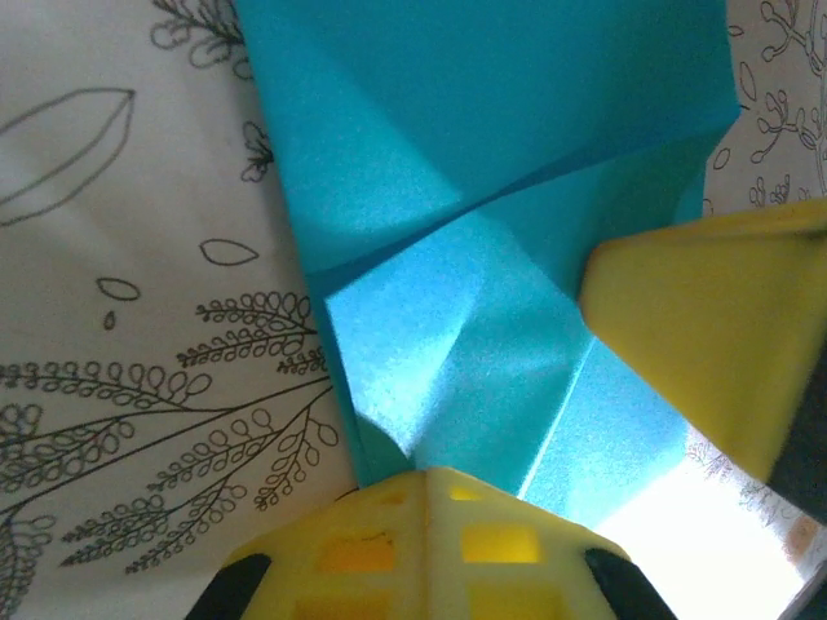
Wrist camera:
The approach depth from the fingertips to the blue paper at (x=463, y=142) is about 1 cm.
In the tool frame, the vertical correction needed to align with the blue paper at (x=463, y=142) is 6 cm up.
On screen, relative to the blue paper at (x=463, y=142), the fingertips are lower.
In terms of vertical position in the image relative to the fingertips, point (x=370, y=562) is further down.
